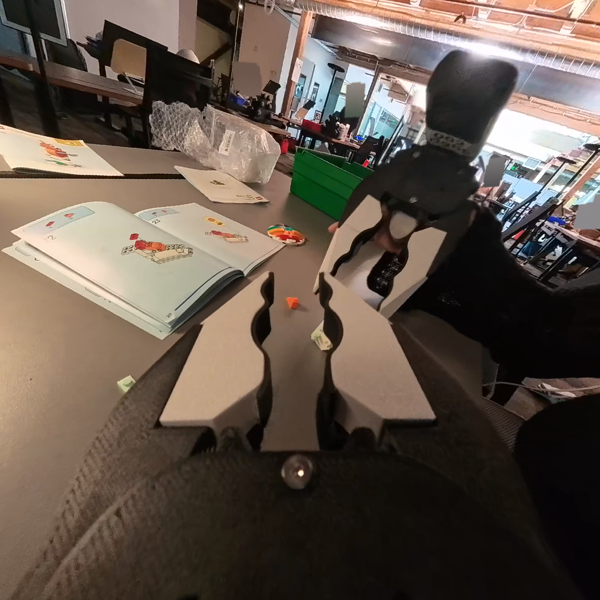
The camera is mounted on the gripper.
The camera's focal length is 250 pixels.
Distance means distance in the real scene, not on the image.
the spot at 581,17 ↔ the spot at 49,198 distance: 649.4 cm.
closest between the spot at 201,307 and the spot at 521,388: The spot at 201,307.
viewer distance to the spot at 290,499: 4.6 cm.
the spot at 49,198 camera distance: 30.1 cm.
